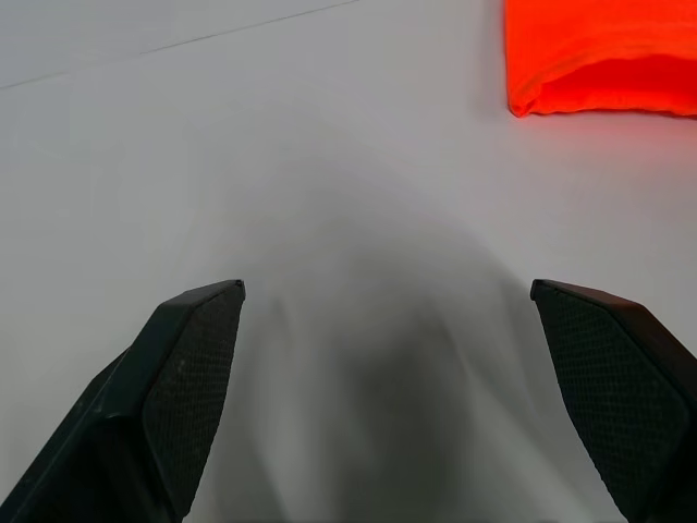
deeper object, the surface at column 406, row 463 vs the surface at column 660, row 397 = surface at column 406, row 463
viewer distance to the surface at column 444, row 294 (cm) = 11.9
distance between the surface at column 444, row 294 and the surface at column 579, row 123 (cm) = 8.8
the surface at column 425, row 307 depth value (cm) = 11.7
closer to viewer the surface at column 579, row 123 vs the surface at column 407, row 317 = surface at column 407, row 317
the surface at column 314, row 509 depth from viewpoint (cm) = 9.6
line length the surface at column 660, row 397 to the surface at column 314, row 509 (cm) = 7.3
